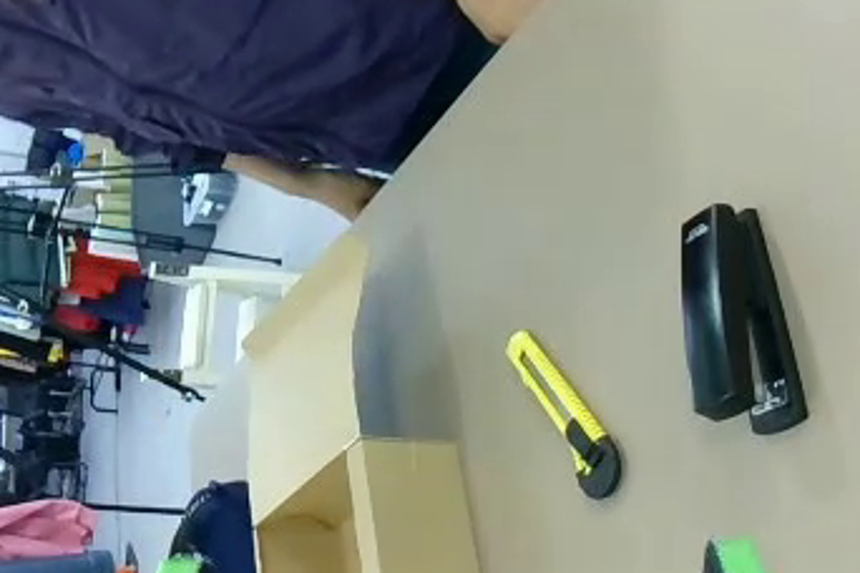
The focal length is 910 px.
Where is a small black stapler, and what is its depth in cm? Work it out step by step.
Pixel: (735, 332)
Endpoints: (702, 213), (757, 432)
Apparent size = √((757 − 702)² + (432 − 213)²) = 226 px
Physical size ≈ 11.7 cm
Distance = focal length × physical size ÷ apparent size = 910 × 11.7 ÷ 226 = 47.1 cm
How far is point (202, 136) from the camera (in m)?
0.868
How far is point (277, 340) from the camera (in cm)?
86.7
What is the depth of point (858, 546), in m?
0.394
